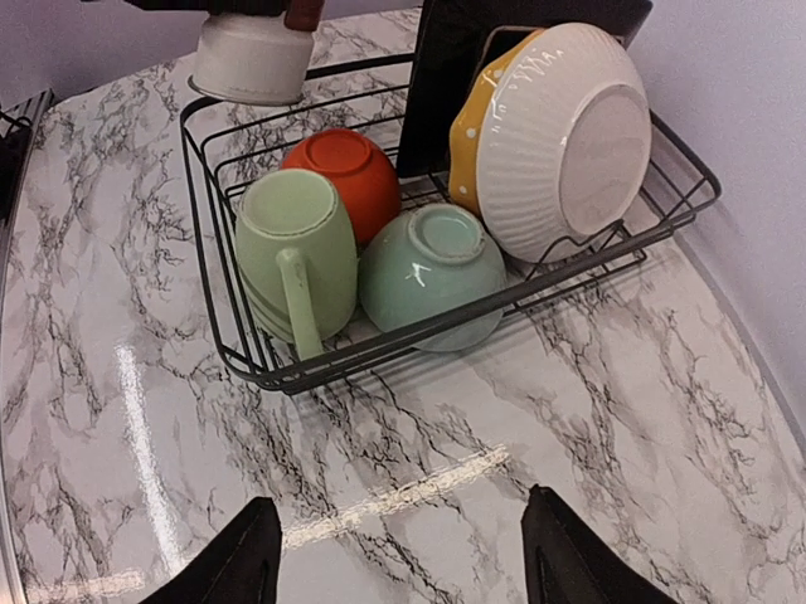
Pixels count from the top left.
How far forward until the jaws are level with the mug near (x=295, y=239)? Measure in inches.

Looking down the gripper's axis, the fingertips are behind the mug near (x=295, y=239) by 6.1 inches.

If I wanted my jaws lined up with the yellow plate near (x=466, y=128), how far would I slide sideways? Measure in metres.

Compared with the fingertips, the yellow plate near (x=466, y=128) sits off to the side by 0.048 metres right.

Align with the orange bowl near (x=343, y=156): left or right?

In the photo, the orange bowl near (x=343, y=156) is found to the left of the gripper.

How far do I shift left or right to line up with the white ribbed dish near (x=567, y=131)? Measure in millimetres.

I need to move sideways to line up with the white ribbed dish near (x=567, y=131), and the move is 110 millimetres right.

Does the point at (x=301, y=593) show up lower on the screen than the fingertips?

Yes.

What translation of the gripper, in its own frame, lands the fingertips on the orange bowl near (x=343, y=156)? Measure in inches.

Using the gripper's own axes, the move from the fingertips to the orange bowl near (x=343, y=156) is 1.6 inches left, 1.6 inches up and 11.2 inches forward.

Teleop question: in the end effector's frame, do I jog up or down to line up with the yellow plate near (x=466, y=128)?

To aim directly at the yellow plate near (x=466, y=128), the end effector must shift, in its own frame, up.

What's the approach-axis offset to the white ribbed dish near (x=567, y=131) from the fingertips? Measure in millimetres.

Counting only the direction the gripper points, the white ribbed dish near (x=567, y=131) is ahead of the jaw tips by 211 millimetres.

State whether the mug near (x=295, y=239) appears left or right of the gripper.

In the photo, the mug near (x=295, y=239) is found to the left of the gripper.

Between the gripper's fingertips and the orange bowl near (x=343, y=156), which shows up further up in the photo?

In the photo, the orange bowl near (x=343, y=156) appears further up.

